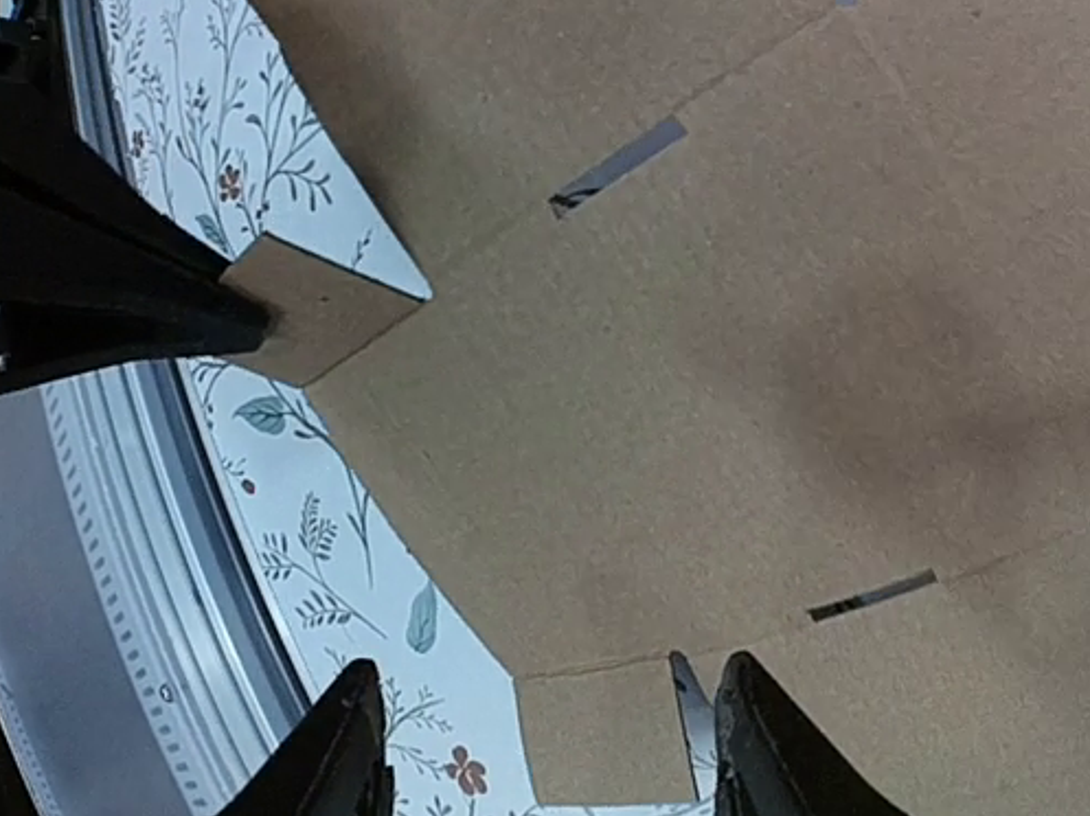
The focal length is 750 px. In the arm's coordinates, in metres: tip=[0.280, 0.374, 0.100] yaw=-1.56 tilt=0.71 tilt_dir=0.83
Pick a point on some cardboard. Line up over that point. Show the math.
Cardboard: pixel (895, 323)
Spot straight below the gripper: (728, 551)
Error right in the image ~ 0.038 m
Error up in the image ~ 0.050 m
Image right, in the arm's axes = (cos(yaw), sin(yaw)) = (cos(-1.56), sin(-1.56)) = (0.011, -1.000)
Image up, in the arm's axes = (-sin(yaw), cos(yaw)) = (1.000, 0.011)
Move = error right * image right + error up * image up = 0.038 * (0.011, -1.000) + 0.050 * (1.000, 0.011) = (0.050, -0.037) m
New position = tip + move = (0.280, 0.374) + (0.050, -0.037) = (0.330, 0.337) m
Length of the move = sqrt(0.050**2 + (-0.037)**2) = 0.062 m
Lined up before the move (within 0.02 m)? 0.062 >= 0.02, so no
